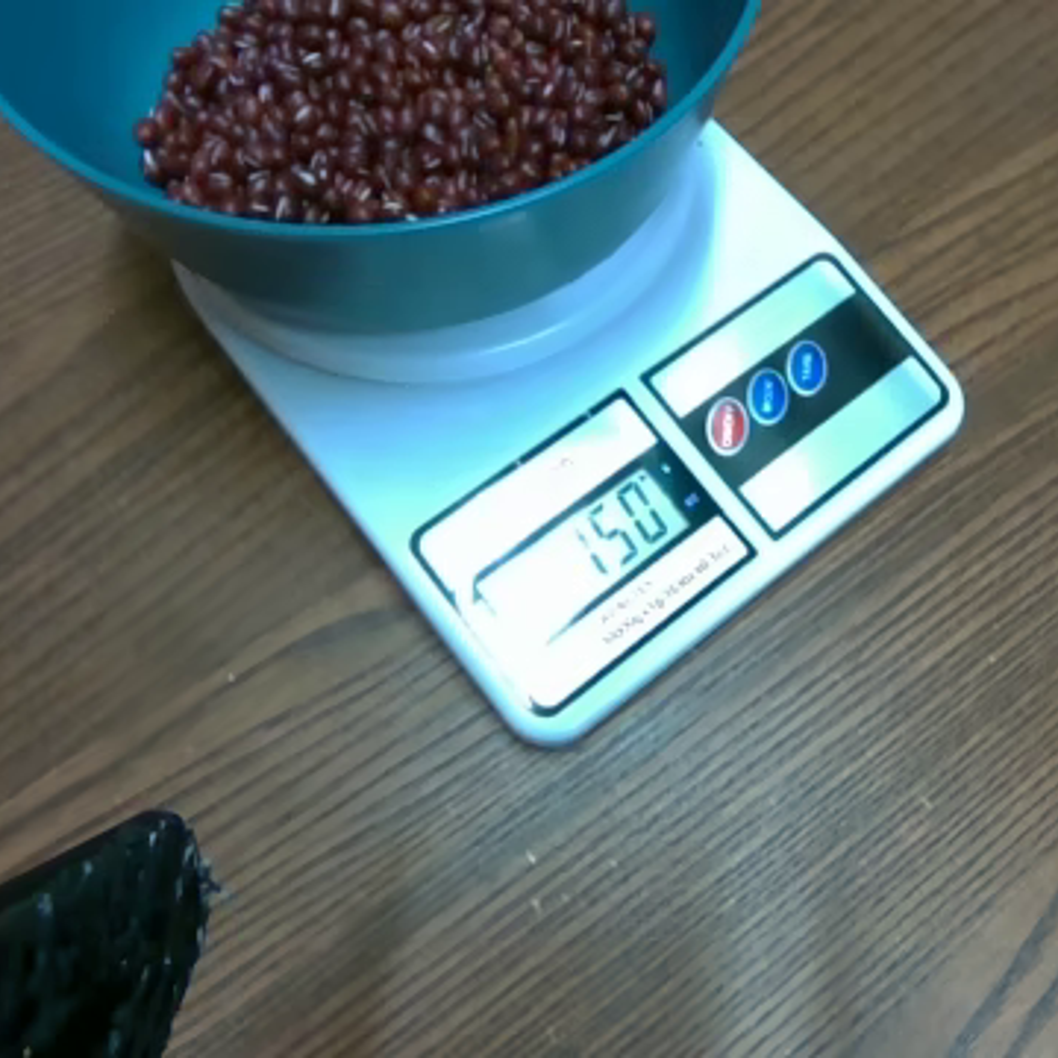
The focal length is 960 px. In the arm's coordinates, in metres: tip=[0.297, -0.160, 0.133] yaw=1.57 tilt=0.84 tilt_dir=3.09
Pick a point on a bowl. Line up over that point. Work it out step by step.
Bowl: pixel (63, 57)
Going straight down, the gripper lands at: (631, 897)
Gap right in the image ~ -0.131 m
Gap up in the image ~ 0.168 m
Image right, in the arm's axes = (cos(yaw), sin(yaw)) = (cos(1.57), sin(1.57)) = (0.001, 1.000)
Image up, in the arm's axes = (-sin(yaw), cos(yaw)) = (-1.000, 0.001)
Move = gap right * image right + gap up * image up = -0.131 * (0.001, 1.000) + 0.168 * (-1.000, 0.001) = (-0.168, -0.131) m
Target = tip + move = (0.297, -0.160) + (-0.168, -0.131) = (0.129, -0.291) m
Length of the move = sqrt((-0.168)**2 + (-0.131)**2) = 0.213 m
Lined up before moving (within 0.02 m)? 0.213 >= 0.02, so no
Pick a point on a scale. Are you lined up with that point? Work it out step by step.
Scale: pixel (592, 456)
Going straight down, the gripper lands at: (631, 897)
Gap right in the image ~ -0.013 m
Gap up in the image ~ 0.104 m
Image right, in the arm's axes = (cos(yaw), sin(yaw)) = (cos(1.57), sin(1.57)) = (0.001, 1.000)
Image up, in the arm's axes = (-sin(yaw), cos(yaw)) = (-1.000, 0.001)
Move = gap right * image right + gap up * image up = -0.013 * (0.001, 1.000) + 0.104 * (-1.000, 0.001) = (-0.104, -0.013) m
Target = tip + move = (0.297, -0.160) + (-0.104, -0.013) = (0.193, -0.173) m
Length of the move = sqrt((-0.104)**2 + (-0.013)**2) = 0.105 m
Lined up (within 0.02 m)? 0.105 >= 0.02, so no
